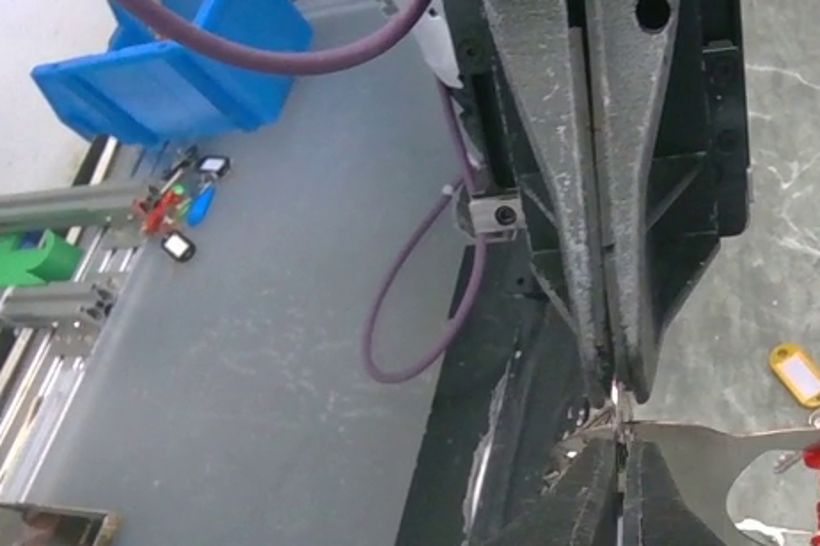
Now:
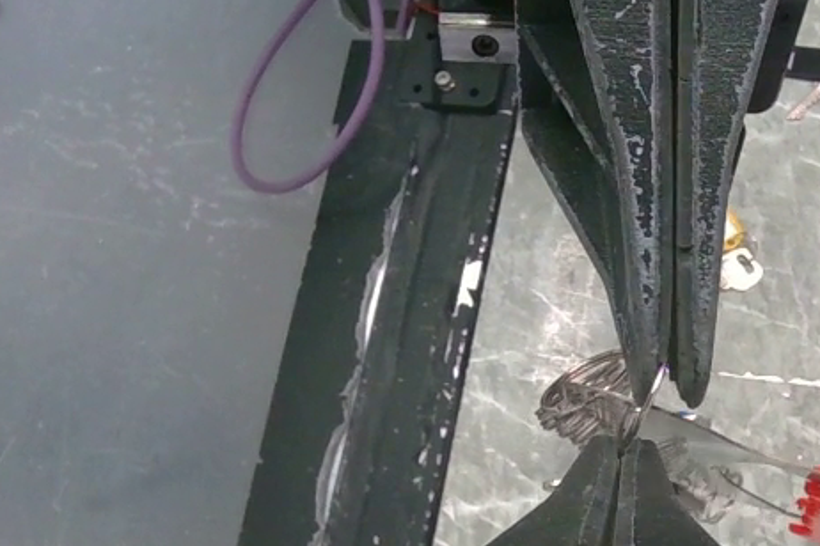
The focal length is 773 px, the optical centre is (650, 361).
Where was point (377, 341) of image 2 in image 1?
[482, 515]
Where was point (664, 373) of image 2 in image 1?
moved
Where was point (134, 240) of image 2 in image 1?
[279, 434]
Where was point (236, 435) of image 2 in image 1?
out of view
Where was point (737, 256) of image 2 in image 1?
out of view
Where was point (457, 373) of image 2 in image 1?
hidden
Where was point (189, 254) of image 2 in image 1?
[323, 444]
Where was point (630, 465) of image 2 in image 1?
on the gripper
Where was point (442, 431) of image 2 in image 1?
out of view
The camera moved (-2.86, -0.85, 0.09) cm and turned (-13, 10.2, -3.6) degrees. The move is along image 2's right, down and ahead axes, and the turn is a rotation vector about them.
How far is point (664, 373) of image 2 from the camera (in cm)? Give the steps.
Match in image 1: it moved, so can't triangulate
Estimated depth ≈ 13.5 cm
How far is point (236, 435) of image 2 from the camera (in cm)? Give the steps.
Match in image 1: out of view, so can't triangulate
Estimated depth ≈ 47.7 cm
